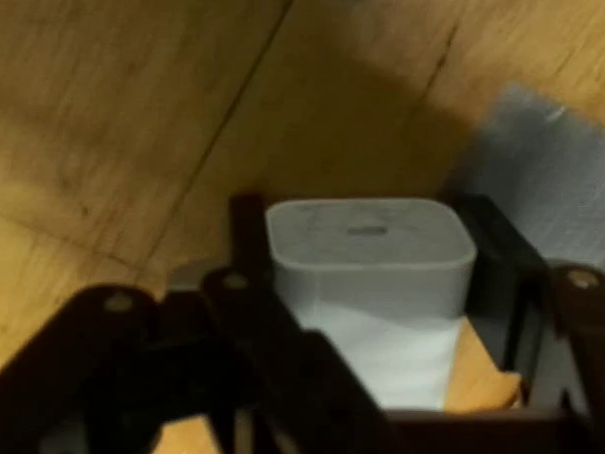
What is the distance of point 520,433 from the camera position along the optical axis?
9.5cm

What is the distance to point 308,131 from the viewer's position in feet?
0.515

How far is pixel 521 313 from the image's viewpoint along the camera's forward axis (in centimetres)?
13.4

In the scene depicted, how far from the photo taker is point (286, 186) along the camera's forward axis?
162 millimetres

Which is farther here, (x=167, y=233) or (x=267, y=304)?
(x=167, y=233)

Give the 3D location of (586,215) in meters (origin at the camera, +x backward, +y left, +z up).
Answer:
(-0.175, -0.065, 0.003)

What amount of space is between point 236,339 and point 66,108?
0.239 feet

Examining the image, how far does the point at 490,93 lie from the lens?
159mm

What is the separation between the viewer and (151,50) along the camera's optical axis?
0.145m

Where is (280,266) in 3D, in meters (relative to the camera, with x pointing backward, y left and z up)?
(-0.135, 0.004, -0.007)

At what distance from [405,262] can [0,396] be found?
0.247 ft

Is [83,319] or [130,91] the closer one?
[83,319]

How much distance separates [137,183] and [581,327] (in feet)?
0.304

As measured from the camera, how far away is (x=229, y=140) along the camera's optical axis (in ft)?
0.509

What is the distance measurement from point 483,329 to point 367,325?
2.2 centimetres

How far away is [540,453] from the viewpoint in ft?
0.302

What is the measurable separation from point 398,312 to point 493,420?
4.6 centimetres

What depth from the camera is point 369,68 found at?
153 mm

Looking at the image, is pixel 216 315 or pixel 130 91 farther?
pixel 130 91

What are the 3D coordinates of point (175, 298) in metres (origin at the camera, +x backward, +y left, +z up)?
(-0.124, 0.022, -0.012)

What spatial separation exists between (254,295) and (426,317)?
44 mm
